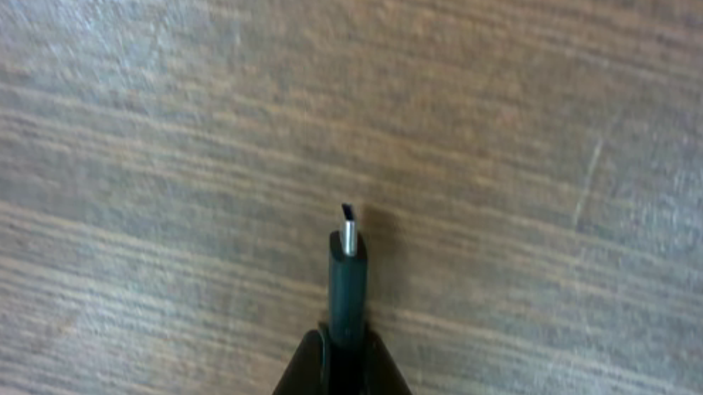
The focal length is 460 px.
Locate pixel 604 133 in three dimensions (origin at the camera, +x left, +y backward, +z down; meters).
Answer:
(-0.046, -0.083, -0.012)

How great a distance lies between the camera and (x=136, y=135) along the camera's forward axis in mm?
89

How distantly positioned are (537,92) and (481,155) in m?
0.015

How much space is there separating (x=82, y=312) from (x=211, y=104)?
0.056 meters

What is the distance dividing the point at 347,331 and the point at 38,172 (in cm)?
7.1

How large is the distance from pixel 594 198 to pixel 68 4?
0.105 meters

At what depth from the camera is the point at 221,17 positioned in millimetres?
82

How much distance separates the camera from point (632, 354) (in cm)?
9.3

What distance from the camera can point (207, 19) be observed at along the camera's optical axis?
8.3 cm

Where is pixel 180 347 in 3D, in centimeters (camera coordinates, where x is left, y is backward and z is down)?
(3.8, -10.1, 3.3)

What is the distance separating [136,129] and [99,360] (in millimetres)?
55

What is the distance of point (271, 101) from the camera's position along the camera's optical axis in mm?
86

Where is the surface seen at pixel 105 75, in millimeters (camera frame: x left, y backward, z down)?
(47, -87, -24)

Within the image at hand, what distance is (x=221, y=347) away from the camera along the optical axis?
101 mm

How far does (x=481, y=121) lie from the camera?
0.275 feet

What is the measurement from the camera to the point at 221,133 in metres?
0.088

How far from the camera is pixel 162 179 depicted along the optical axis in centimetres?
9.1

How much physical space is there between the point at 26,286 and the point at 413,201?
0.087m
